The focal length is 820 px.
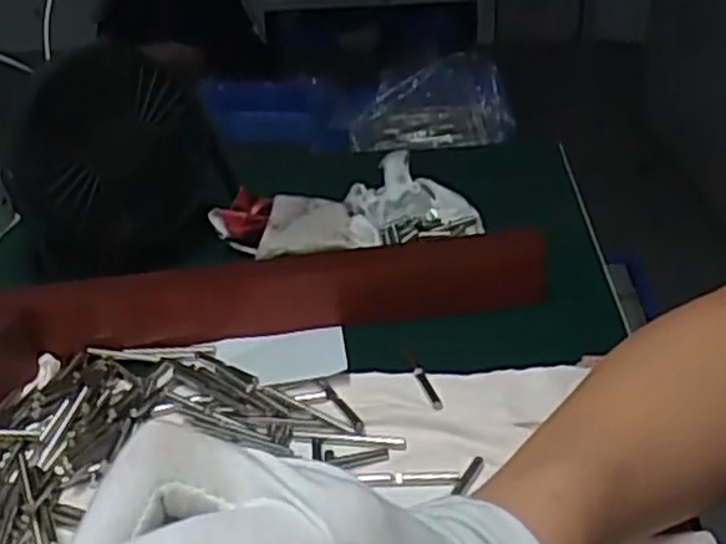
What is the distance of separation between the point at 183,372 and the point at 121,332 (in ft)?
0.189

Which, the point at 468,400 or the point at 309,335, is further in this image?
the point at 309,335

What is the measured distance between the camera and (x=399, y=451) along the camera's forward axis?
37.0 cm

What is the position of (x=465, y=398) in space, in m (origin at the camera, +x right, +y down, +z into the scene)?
(0.050, 0.062, 0.402)

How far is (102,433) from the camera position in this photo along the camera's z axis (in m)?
0.388

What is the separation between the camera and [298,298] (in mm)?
450

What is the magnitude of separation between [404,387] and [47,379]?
0.628 ft

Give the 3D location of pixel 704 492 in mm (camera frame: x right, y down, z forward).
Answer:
(124, 80, 302)

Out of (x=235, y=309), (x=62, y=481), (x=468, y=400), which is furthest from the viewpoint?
(x=235, y=309)

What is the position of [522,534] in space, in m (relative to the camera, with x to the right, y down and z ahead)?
(0.046, 0.076, 0.237)

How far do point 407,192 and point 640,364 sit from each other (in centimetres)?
25.9

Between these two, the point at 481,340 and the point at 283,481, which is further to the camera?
the point at 481,340

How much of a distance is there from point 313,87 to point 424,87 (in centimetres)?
31.9

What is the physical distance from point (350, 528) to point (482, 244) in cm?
30.3

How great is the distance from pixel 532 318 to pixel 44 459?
0.902 ft

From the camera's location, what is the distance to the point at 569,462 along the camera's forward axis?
0.885ft

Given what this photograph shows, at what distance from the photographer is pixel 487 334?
0.476 m

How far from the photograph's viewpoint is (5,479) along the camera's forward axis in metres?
0.366

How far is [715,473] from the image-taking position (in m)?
0.302

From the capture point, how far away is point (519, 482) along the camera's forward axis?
0.267 m

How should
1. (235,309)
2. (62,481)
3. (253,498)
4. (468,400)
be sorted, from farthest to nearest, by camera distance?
(235,309)
(468,400)
(62,481)
(253,498)

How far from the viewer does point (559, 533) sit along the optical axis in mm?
247

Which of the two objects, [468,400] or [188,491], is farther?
[468,400]
